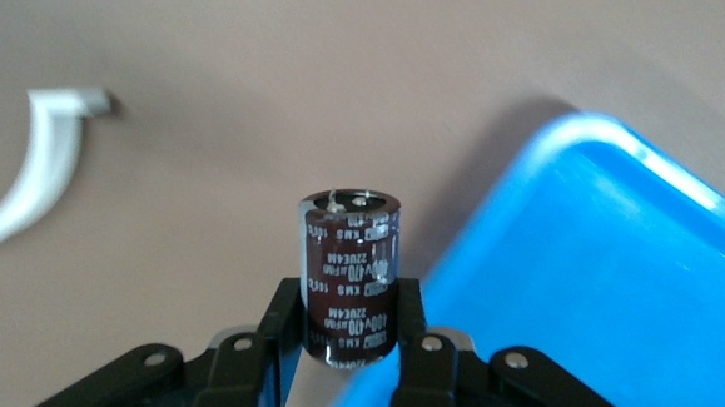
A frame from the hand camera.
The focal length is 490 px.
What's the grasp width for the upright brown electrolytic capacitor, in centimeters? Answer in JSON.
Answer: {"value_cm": 2.8}
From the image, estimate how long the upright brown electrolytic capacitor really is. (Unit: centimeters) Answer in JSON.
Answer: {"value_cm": 5.2}
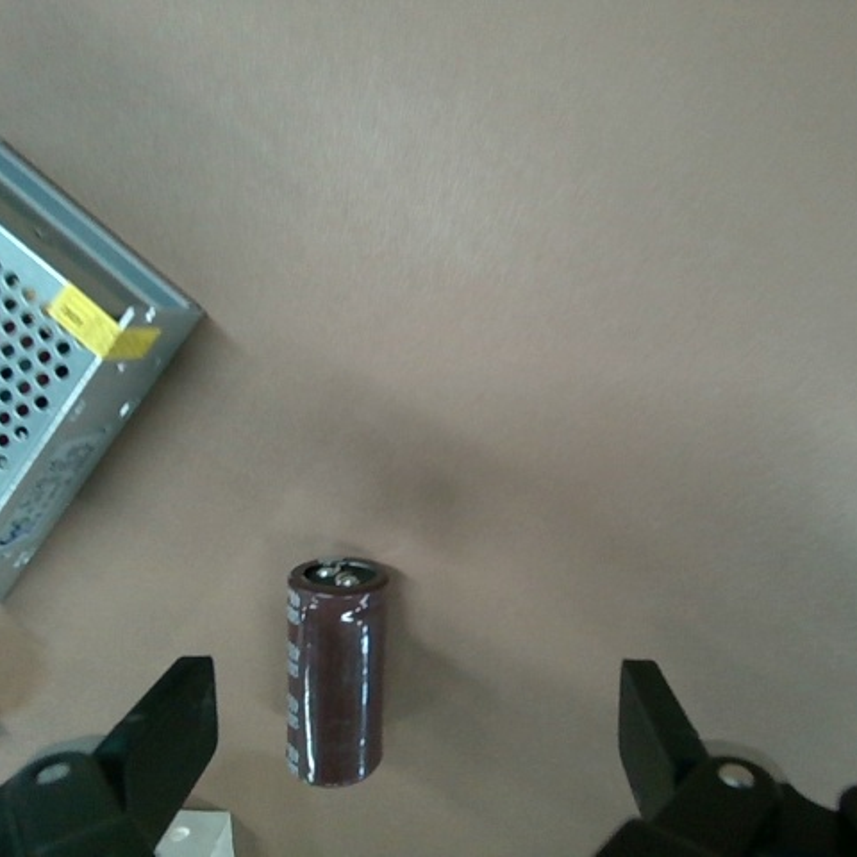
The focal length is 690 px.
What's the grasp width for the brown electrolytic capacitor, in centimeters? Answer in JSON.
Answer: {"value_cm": 2.8}
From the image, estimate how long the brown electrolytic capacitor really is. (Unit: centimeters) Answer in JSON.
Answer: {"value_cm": 6.6}
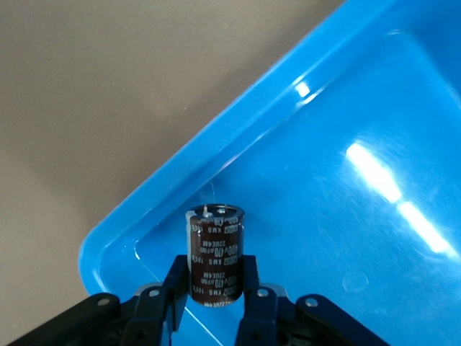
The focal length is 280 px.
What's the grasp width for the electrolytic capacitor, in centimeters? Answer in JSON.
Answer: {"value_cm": 2.7}
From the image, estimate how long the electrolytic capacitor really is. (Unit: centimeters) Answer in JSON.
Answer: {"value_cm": 5.1}
